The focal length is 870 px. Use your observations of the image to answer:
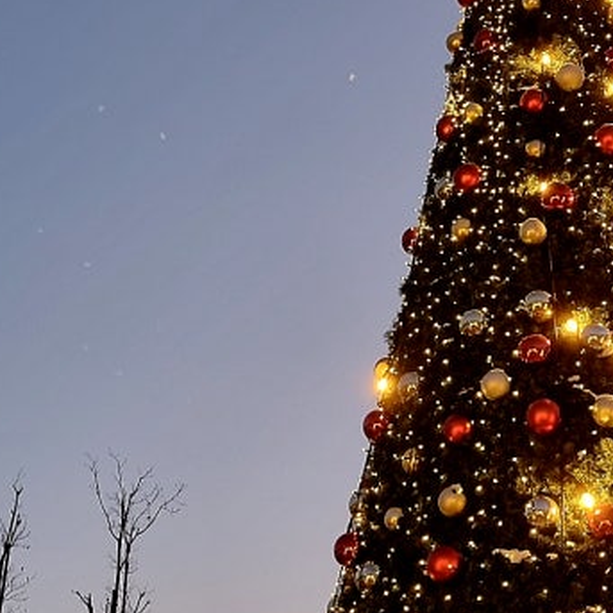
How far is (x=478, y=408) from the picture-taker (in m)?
3.36

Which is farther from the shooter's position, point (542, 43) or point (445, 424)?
point (542, 43)

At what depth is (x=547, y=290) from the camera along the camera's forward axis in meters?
3.54

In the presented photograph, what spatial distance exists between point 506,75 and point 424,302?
130cm

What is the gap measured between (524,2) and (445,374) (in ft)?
7.00

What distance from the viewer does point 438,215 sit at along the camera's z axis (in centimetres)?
406

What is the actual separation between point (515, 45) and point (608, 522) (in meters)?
2.53

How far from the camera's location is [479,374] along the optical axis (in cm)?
347

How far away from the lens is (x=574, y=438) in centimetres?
314

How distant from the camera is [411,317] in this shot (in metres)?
3.88

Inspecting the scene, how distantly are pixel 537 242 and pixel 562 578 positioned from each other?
1404 mm

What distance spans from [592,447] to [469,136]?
1727mm

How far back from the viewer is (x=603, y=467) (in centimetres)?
305

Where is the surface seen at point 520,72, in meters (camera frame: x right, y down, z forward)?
(1.08, -1.18, 4.24)

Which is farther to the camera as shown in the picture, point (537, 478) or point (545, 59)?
point (545, 59)

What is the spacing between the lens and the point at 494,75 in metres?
4.28

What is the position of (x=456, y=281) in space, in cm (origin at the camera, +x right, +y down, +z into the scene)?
(66, -11, 375)

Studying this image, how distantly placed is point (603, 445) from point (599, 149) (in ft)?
4.72

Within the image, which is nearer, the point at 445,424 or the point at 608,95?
the point at 445,424

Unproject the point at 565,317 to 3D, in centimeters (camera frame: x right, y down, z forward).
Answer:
(105, 4, 345)

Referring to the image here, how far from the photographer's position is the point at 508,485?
313 centimetres
